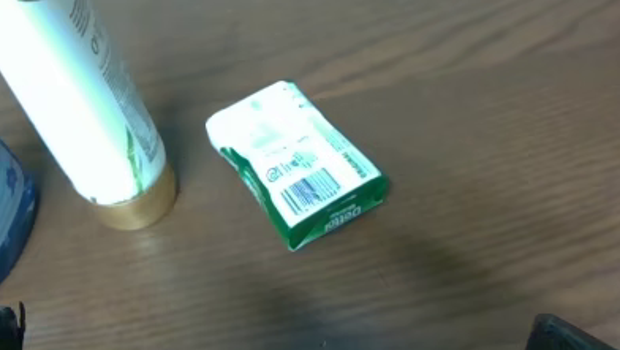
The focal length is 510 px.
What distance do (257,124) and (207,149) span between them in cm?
4.6

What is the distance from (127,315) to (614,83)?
0.959 feet

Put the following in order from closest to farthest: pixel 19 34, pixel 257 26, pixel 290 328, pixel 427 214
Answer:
pixel 19 34 < pixel 290 328 < pixel 427 214 < pixel 257 26

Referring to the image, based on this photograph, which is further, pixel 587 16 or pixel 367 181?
pixel 587 16

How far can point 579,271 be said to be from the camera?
9.11 inches

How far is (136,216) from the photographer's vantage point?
255 mm

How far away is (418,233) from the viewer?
0.820 feet

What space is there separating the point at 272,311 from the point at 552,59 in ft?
0.752

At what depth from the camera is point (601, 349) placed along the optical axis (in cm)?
8.0

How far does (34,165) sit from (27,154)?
0.012 m

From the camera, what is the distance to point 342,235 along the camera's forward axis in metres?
0.252

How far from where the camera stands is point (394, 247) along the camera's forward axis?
0.246 m

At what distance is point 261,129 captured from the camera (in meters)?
0.261

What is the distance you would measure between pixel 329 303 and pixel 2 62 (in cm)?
16.4

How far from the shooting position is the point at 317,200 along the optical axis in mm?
232

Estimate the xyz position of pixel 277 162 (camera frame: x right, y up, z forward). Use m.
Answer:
(-0.016, 0.006, 0.246)

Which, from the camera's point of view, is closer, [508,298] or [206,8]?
[508,298]

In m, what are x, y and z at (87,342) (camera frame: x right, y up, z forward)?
(-0.100, -0.076, 0.225)

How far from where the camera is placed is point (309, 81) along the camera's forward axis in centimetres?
32.6

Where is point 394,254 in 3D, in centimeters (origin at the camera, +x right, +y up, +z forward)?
(3.9, -3.7, 24.3)

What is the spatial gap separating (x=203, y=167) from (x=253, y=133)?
45 millimetres

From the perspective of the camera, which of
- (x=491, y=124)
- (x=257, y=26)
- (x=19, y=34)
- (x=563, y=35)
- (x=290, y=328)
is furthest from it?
(x=257, y=26)

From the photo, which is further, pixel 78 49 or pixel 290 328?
pixel 290 328
